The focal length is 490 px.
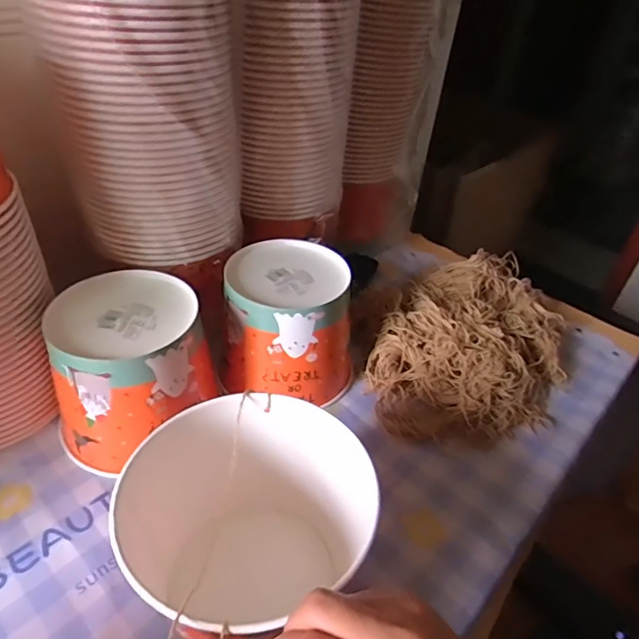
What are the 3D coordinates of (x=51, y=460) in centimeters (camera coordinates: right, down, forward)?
(-25.8, 13.5, 47.3)

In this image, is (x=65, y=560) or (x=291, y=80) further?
(x=291, y=80)

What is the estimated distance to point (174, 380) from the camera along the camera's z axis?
1.433ft

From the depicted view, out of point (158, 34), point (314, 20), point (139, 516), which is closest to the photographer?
point (139, 516)

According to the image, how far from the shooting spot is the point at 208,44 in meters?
0.412

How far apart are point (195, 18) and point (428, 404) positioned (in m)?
0.434

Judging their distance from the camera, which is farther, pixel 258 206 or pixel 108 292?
pixel 258 206

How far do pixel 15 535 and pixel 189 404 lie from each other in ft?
0.575

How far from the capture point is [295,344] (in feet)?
1.600

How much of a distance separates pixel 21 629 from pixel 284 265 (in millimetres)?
383

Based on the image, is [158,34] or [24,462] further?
[24,462]

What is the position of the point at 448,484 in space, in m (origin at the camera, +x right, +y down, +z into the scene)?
(0.129, 0.164, 0.490)

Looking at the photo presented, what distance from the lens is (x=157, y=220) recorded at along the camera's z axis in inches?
18.58

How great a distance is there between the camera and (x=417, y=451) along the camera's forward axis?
0.516 m

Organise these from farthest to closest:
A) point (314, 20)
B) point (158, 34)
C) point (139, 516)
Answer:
1. point (314, 20)
2. point (158, 34)
3. point (139, 516)

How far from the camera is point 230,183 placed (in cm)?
51.0

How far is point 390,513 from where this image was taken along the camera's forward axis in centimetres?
45.7

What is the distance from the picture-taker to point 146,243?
492 mm

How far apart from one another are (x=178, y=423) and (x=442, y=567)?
0.261 m

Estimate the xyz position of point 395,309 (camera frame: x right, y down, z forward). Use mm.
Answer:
(94, -13, 613)

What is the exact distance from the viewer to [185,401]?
455 millimetres

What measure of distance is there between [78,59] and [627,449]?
96.1 cm

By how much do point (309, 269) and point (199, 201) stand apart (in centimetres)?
13.6
